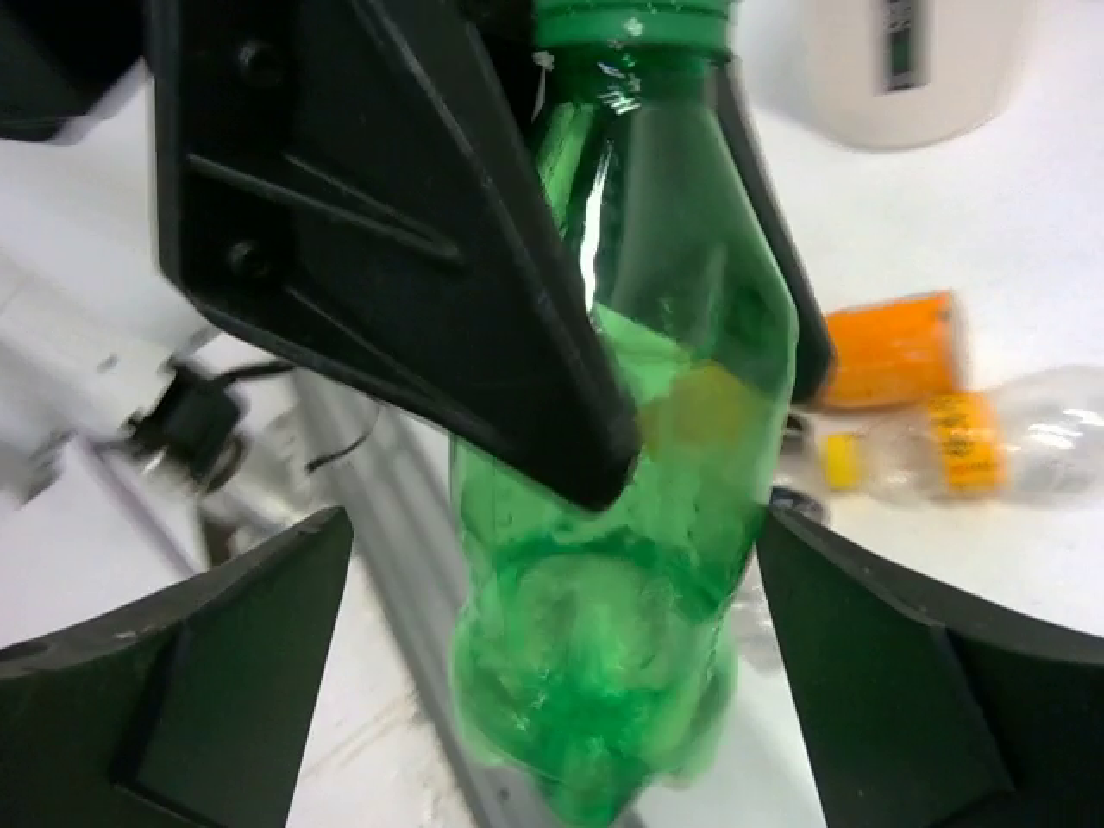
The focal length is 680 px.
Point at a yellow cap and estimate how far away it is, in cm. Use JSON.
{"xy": [840, 461], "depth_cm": 39.5}
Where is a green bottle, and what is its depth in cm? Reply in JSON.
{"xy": [595, 663], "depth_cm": 12.8}
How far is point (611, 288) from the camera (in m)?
0.099
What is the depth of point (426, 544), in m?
0.510
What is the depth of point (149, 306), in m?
0.776
